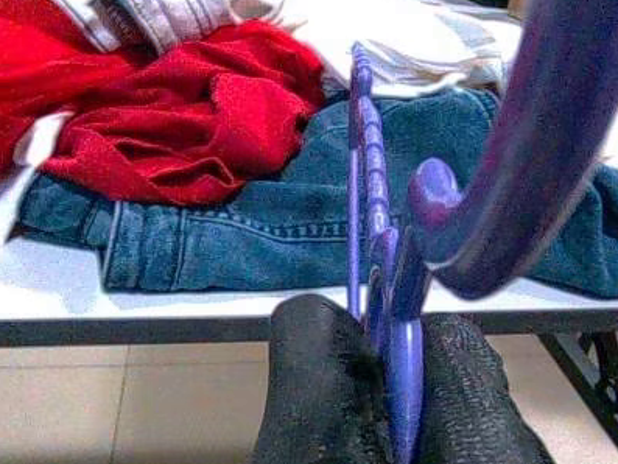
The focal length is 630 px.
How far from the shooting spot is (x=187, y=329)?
29.7 centimetres

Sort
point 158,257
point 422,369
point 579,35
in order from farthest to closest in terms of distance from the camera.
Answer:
point 158,257 → point 422,369 → point 579,35

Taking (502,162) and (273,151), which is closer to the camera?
(502,162)

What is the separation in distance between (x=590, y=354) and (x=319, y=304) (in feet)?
2.153

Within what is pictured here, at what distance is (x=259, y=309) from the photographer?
30.5 cm

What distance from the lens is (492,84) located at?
0.364 m

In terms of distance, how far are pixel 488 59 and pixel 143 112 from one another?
0.190 meters

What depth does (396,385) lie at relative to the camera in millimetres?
71

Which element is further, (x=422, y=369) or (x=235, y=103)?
(x=235, y=103)

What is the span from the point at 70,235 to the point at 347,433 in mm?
298

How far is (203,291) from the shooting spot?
1.020 feet

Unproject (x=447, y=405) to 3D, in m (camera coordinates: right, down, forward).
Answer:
(0.015, 0.019, 0.066)

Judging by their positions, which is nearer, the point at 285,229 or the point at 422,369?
the point at 422,369

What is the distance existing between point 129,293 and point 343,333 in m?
0.244

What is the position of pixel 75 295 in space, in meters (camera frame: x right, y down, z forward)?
(-0.110, 0.030, 0.300)

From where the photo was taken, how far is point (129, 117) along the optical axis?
0.334 meters

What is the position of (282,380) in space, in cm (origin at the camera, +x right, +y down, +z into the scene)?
(-0.3, 1.7, 7.1)

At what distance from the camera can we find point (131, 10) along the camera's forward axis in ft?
1.125

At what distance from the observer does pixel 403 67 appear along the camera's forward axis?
36.1cm

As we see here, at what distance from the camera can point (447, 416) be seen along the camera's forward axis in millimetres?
65

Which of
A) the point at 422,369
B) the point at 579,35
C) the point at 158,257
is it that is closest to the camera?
the point at 579,35

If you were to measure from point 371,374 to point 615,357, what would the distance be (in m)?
0.608
